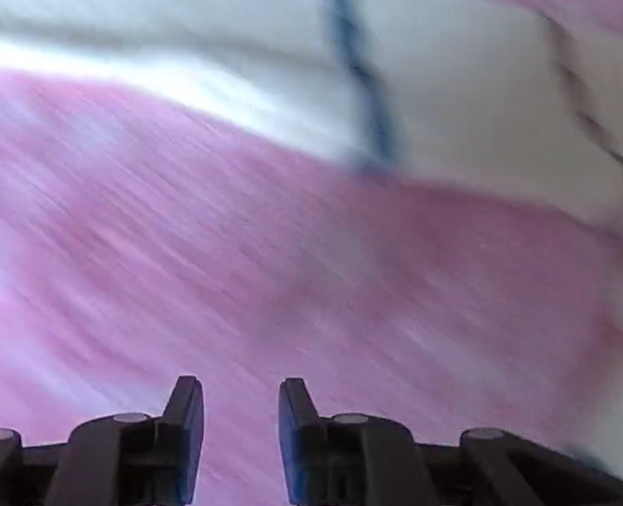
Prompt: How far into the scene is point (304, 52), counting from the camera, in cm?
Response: Around 26.6 cm.

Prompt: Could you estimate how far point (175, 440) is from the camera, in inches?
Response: That's 4.0 in.

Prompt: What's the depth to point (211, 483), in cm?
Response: Somewhere near 17.9 cm.

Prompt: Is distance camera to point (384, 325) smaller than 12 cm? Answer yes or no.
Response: no

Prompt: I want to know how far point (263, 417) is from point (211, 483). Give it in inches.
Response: Around 1.1 in, point to point.

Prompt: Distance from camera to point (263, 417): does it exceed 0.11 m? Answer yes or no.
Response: yes

